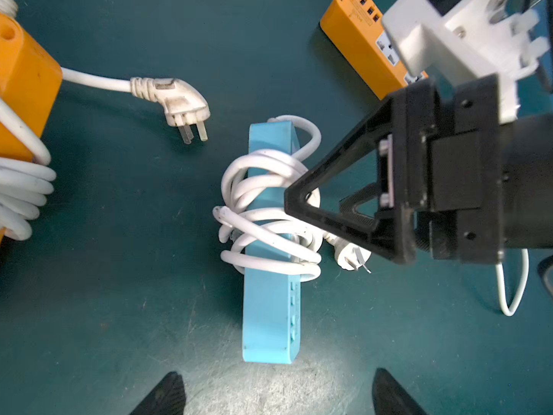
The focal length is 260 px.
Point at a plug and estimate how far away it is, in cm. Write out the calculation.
Location: (183, 102)
Opposite edges: (164, 114), (191, 85)
Size in the image = sqrt((191 - 164)^2 + (114 - 85)^2) = 40 px
True size: about 2.8 cm
Depth = focal length * true size / size in the image = 260 * 2.8 / 40 = 18.2 cm
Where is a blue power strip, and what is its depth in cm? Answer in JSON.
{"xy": [272, 291], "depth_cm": 15.3}
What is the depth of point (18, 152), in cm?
13.8
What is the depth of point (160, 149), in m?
0.208
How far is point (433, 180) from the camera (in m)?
0.102
